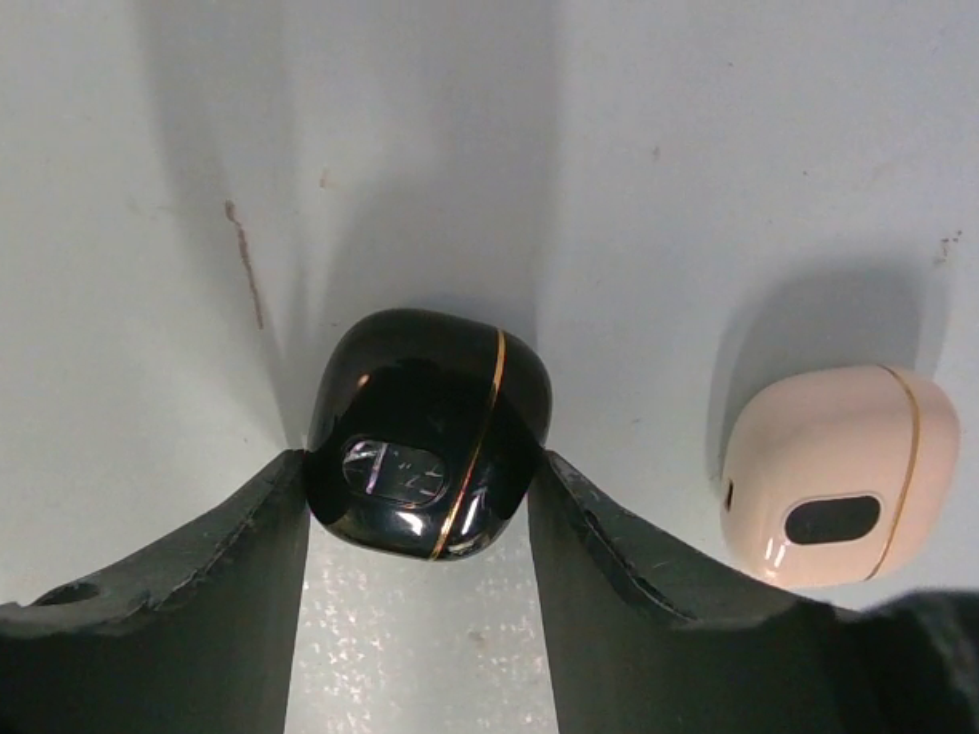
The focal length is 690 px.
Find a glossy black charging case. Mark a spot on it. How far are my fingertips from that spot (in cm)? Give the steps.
Where the fingertips would meet: pixel (420, 466), depth ≈ 14.9 cm
Glossy black charging case: pixel (429, 427), depth ≈ 12.9 cm
Ahead = object depth - fingertip depth = 12.9 - 14.9 = -2.0 cm
Right of the fingertips ≈ 0.2 cm
Down from the fingertips ≈ -0.9 cm
Total distance = sqrt(ahead^2 + right^2 + down^2) = sqrt((-2.0)^2 + 0.2^2 + (-0.9)^2) = 2.2 cm
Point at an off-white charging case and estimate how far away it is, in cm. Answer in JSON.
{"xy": [843, 443], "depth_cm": 13.5}
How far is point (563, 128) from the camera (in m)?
0.122
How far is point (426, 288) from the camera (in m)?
0.136
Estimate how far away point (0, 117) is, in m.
0.116
